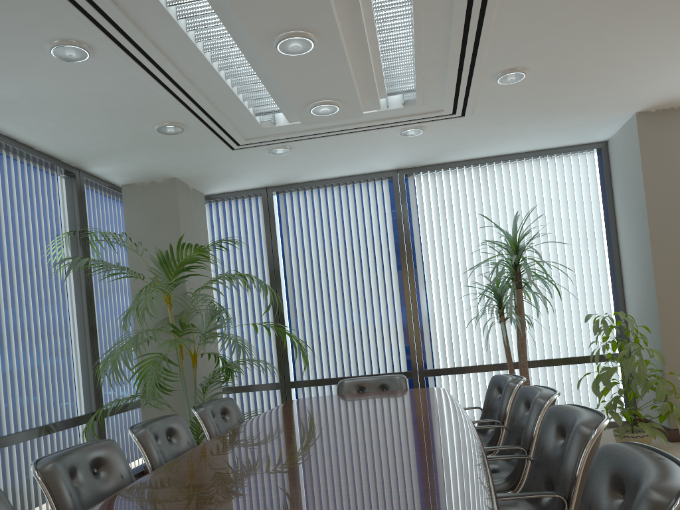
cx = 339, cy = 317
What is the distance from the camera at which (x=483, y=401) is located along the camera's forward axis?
21.4ft

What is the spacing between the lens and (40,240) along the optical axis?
5.03 meters

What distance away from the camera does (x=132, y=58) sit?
3490mm

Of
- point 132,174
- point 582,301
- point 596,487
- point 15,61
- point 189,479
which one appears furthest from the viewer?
point 582,301

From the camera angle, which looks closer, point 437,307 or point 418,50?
point 418,50

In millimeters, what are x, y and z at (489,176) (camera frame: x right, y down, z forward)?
(1671, -1573, 6535)

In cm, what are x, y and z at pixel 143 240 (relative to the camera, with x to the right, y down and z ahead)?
(-204, -80, 607)

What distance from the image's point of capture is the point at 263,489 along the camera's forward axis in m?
2.11

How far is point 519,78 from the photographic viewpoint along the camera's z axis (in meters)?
4.29

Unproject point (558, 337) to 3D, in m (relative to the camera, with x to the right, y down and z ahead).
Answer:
(2.41, 0.22, 6.44)

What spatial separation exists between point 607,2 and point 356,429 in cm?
285

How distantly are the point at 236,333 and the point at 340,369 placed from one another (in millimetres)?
1333

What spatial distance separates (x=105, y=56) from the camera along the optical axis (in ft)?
11.3

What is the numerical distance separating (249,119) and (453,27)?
6.01 feet

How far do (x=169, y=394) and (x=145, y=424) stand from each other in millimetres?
2053

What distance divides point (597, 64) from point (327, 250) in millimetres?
3405

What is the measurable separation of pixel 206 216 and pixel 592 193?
4.38m

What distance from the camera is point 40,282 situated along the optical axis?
16.0 feet

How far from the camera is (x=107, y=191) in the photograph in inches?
239

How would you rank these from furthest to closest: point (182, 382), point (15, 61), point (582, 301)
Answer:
point (582, 301) > point (182, 382) > point (15, 61)

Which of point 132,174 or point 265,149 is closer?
point 265,149

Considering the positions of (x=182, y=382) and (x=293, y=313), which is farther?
(x=293, y=313)

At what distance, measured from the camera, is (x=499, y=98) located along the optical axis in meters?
4.73
